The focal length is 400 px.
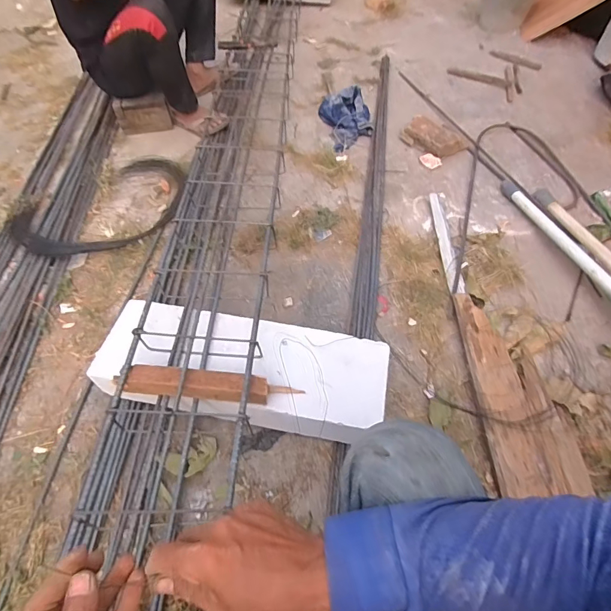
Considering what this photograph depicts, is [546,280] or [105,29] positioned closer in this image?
[546,280]

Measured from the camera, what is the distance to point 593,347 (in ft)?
3.03

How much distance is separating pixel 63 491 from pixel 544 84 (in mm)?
1918

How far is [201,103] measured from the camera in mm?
1389

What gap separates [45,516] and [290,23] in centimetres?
169.3

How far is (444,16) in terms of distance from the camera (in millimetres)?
1800

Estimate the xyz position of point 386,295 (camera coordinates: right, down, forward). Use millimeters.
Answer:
(209, -27, 1028)

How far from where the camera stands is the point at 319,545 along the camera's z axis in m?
0.33

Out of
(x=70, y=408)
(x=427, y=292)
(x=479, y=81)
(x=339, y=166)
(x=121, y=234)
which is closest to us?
(x=70, y=408)

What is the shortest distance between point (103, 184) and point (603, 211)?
1499mm

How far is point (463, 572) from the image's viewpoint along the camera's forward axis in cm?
30.2

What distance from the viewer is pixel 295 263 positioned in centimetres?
109.9

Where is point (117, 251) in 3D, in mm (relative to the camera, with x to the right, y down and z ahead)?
(-520, -148, 1106)

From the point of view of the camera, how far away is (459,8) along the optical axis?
71.66 inches

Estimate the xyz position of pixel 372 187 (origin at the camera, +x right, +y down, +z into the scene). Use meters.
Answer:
(0.203, -0.358, 1.213)

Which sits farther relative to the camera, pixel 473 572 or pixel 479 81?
pixel 479 81

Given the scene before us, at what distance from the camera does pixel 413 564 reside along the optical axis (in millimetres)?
300

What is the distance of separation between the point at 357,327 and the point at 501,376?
330 millimetres

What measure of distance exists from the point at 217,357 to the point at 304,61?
1387mm

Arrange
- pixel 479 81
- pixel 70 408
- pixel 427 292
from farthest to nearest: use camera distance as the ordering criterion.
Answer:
pixel 479 81, pixel 427 292, pixel 70 408

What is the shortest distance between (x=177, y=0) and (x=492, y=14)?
4.417 feet

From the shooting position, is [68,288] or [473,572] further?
[68,288]

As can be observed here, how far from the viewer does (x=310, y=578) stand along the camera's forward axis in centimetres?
30.5
